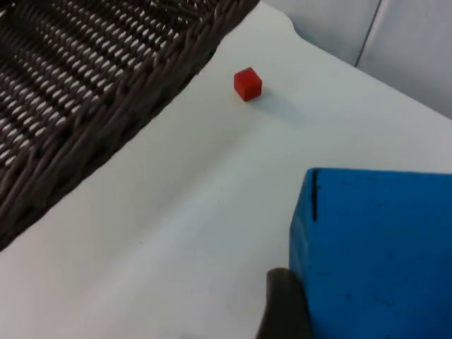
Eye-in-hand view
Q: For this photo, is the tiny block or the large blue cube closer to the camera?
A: The large blue cube
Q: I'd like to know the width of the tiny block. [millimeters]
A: 40mm
